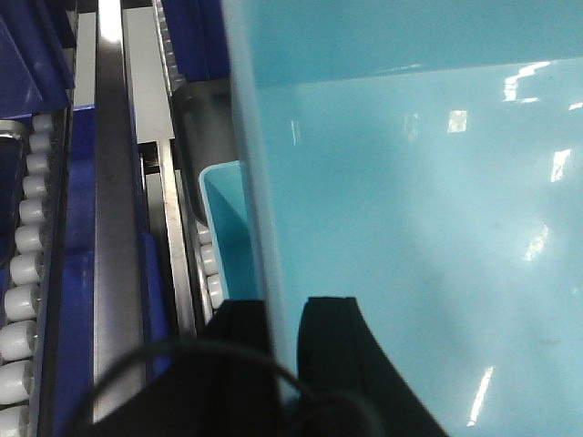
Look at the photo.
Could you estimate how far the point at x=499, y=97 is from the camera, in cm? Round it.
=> 23 cm
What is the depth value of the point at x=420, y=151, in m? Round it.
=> 0.22 m
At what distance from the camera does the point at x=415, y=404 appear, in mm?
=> 72 mm
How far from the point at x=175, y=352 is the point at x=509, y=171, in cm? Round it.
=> 19 cm
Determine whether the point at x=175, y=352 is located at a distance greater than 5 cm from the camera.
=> yep
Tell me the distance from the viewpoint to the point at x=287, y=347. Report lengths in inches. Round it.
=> 4 in
